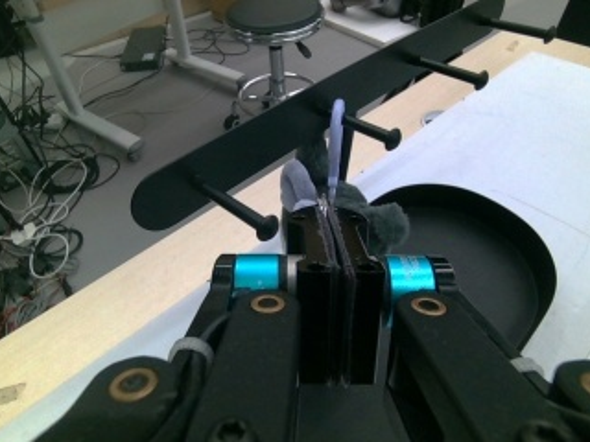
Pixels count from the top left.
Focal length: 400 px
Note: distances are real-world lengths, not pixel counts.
distance from the spot at pixel 100,255 to the spot at pixel 67,174 = 433 mm.
distance camera to the spot at pixel 482,267 = 340 mm.
the spot at pixel 530,350 camera depth = 291 mm.
